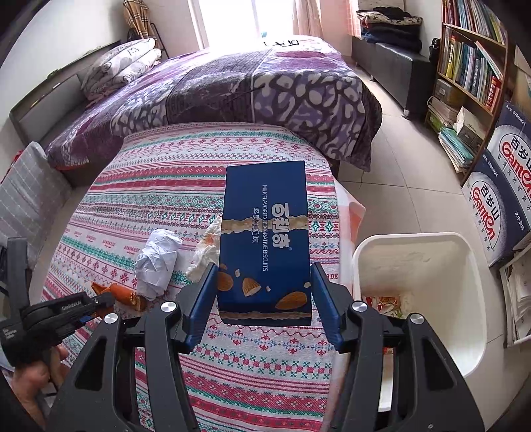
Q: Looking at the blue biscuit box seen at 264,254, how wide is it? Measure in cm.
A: 5.3 centimeters.
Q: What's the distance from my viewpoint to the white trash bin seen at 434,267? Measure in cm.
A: 27.3 centimeters.
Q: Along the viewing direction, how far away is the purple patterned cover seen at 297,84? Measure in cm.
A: 41.0 centimeters.
